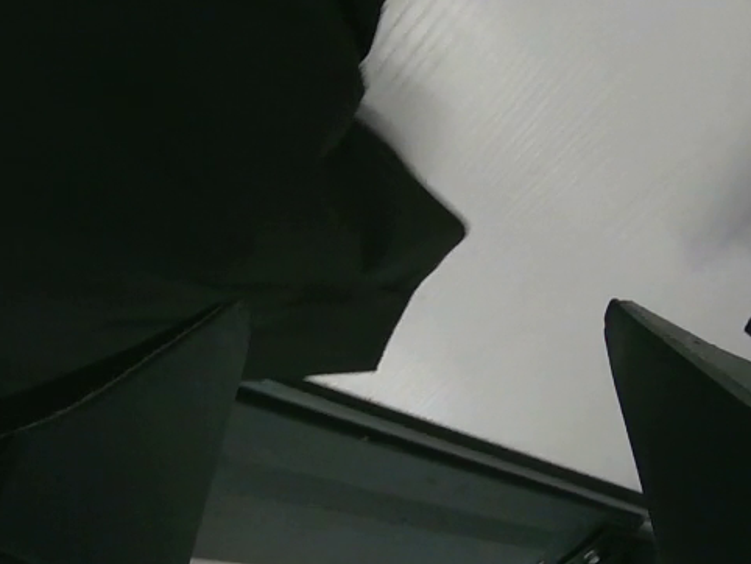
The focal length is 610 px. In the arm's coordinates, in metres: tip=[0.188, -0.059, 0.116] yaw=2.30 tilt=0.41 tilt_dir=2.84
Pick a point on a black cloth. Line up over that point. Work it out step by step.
Black cloth: pixel (100, 223)
Where the gripper would land: (378, 221)
Error right in the picture: about -0.071 m
Error up in the picture: about 0.015 m
Picture right, in the arm's axes = (cos(yaw), sin(yaw)) = (cos(2.30), sin(2.30)) = (-0.666, 0.746)
Picture up, in the arm's axes = (-sin(yaw), cos(yaw)) = (-0.746, -0.666)
Move = error right * picture right + error up * picture up = -0.071 * (-0.666, 0.746) + 0.015 * (-0.746, -0.666) = (0.036, -0.063) m
New position = tip + move = (0.188, -0.059) + (0.036, -0.063) = (0.224, -0.122) m
Length of the move = sqrt(0.036^2 + (-0.063)^2) = 0.073 m
Lined up before the move (within 0.02 m)? 0.073 >= 0.02, so no
